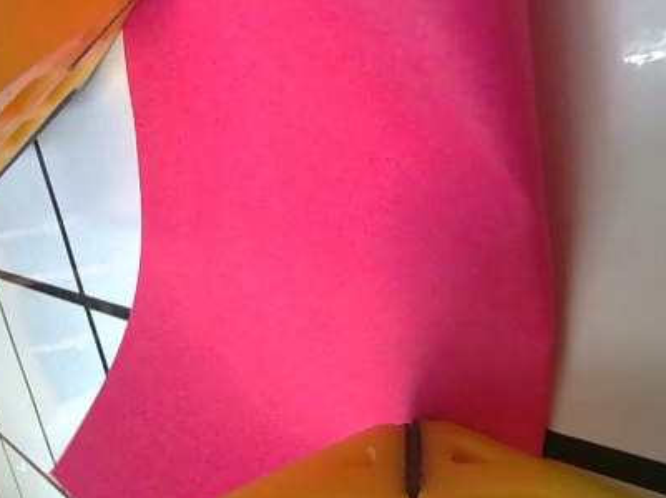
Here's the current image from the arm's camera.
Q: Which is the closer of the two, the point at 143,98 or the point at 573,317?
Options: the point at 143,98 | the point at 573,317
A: the point at 573,317
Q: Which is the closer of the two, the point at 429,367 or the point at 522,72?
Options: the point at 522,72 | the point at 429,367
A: the point at 522,72
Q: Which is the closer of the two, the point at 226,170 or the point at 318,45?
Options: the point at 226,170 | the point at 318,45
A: the point at 318,45
